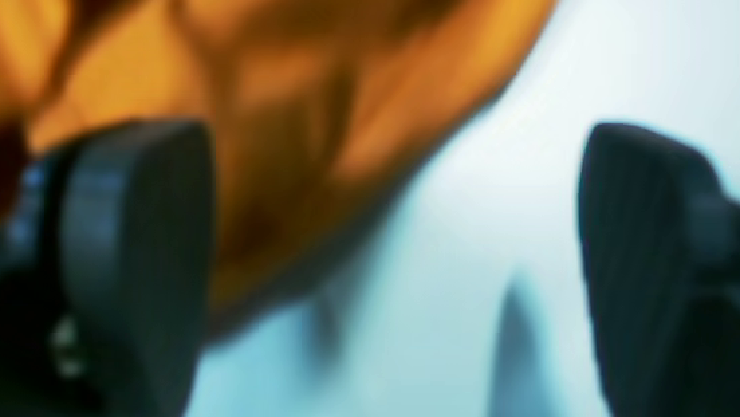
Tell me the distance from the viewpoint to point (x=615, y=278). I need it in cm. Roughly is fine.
9 centimetres

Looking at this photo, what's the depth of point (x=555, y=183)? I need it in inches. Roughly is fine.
6 inches

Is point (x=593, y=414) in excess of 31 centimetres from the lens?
No

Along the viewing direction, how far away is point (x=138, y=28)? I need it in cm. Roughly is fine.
15 centimetres

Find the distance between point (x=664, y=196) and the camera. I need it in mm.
82 millimetres

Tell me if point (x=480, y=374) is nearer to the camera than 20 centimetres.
Yes

